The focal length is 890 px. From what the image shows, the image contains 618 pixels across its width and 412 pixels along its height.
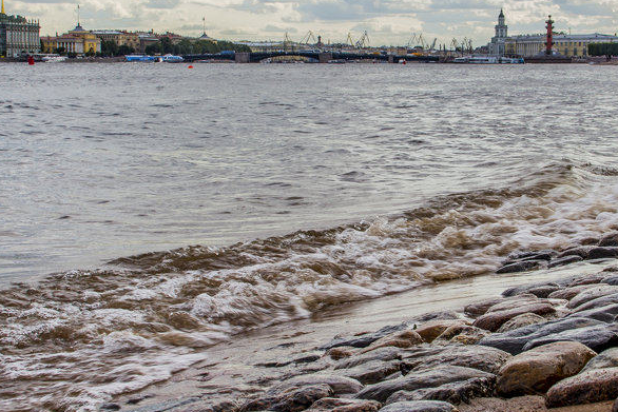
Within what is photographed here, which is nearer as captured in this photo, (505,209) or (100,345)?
(100,345)

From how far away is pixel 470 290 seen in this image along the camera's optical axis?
22.9 ft

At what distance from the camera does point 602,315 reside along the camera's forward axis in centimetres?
446

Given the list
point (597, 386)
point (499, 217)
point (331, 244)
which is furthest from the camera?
point (499, 217)

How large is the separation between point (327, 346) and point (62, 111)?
28.3 m

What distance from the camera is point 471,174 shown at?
562 inches

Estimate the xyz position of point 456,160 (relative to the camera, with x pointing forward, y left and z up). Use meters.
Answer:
(16.38, -2.74, 0.84)

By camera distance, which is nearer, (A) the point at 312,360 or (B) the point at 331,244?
(A) the point at 312,360

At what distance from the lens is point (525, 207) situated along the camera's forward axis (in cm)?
1094

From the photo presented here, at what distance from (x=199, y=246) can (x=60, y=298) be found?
1.87 m

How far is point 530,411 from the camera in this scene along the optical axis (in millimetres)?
3318

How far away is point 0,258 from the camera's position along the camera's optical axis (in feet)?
26.9

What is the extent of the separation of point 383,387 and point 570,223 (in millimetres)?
6662

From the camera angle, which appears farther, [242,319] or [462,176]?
[462,176]

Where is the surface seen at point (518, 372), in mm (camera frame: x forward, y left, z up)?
(3636, -874, -698)

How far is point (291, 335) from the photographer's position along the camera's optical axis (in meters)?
6.06

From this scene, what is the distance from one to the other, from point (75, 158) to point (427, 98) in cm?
2783

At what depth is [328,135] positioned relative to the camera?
22.2 metres

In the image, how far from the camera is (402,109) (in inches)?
1339

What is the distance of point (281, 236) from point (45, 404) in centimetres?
439

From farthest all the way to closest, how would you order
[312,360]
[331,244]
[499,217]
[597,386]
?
[499,217]
[331,244]
[312,360]
[597,386]

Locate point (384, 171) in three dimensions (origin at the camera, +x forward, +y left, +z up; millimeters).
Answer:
(14768, -1261, 577)

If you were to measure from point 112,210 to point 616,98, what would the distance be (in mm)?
30749
